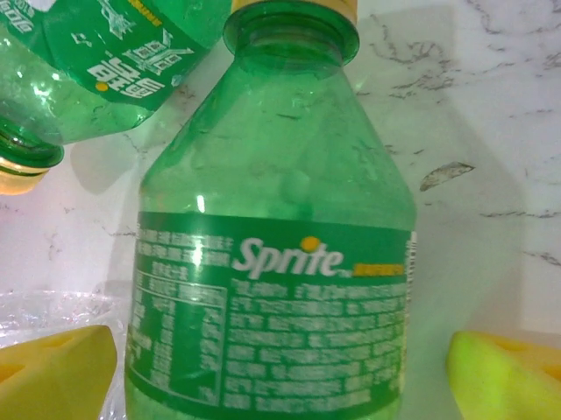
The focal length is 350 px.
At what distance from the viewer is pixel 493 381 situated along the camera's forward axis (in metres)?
0.08

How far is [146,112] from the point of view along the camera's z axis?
11.4 cm

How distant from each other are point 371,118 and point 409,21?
31 mm

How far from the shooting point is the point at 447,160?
97 millimetres

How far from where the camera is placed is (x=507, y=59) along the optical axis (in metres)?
0.09

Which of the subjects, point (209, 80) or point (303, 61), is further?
point (209, 80)

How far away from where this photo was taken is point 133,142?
0.14m

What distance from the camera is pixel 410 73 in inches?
4.02

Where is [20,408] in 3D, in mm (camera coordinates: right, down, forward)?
(-46, 35, 61)

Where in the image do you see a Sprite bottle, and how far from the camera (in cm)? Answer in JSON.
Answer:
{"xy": [277, 262], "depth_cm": 5.8}

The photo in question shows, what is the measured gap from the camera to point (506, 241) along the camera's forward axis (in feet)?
0.29

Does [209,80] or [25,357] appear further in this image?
[209,80]

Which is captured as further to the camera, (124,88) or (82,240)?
(82,240)

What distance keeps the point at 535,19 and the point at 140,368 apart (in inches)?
4.99

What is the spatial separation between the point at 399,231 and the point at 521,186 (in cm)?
4.6

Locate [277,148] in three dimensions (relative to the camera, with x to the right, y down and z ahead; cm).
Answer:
(-0.1, -1.2, 6.3)

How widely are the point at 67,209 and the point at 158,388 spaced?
0.13m

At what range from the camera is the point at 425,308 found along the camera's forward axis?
0.316 feet
